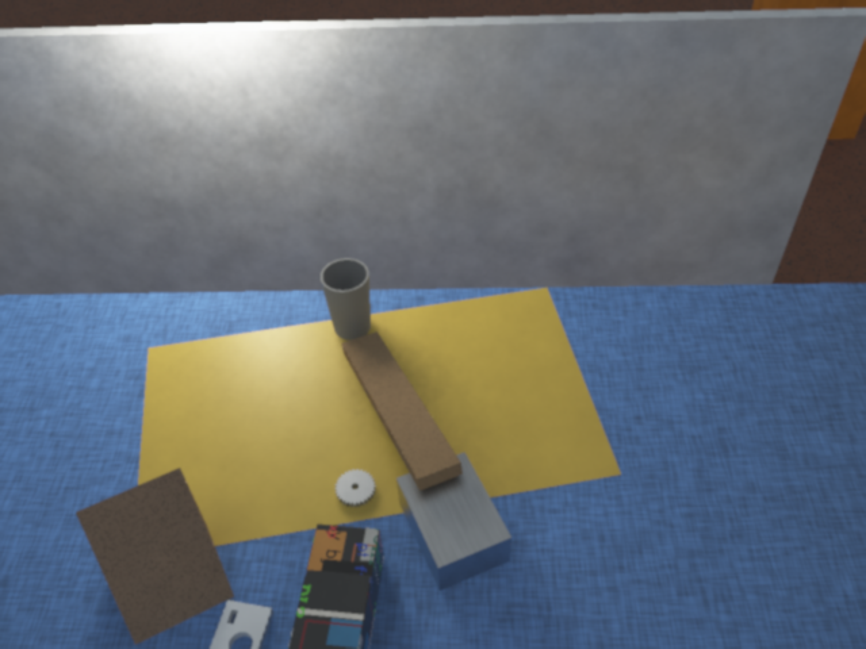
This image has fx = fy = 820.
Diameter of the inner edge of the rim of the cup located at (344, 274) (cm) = 5.0
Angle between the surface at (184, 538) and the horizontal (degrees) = 51
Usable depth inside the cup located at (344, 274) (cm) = 8.2
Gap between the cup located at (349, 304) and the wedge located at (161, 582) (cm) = 26.5
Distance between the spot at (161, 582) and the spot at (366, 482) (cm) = 21.2
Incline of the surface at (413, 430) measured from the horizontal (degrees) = 12
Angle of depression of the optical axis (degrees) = 47
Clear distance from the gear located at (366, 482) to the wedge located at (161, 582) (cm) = 12.5
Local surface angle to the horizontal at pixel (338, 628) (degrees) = 0
